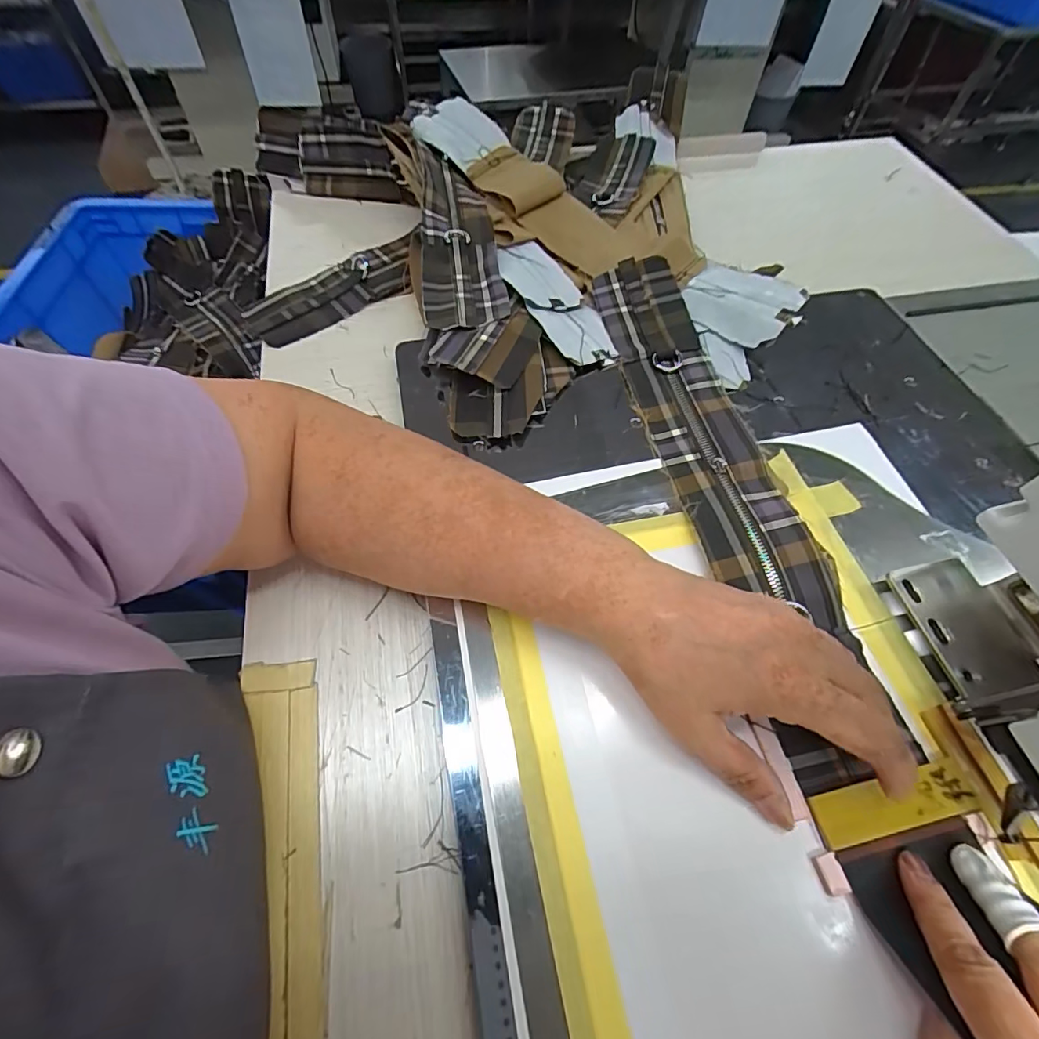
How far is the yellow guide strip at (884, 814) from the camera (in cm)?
24.3
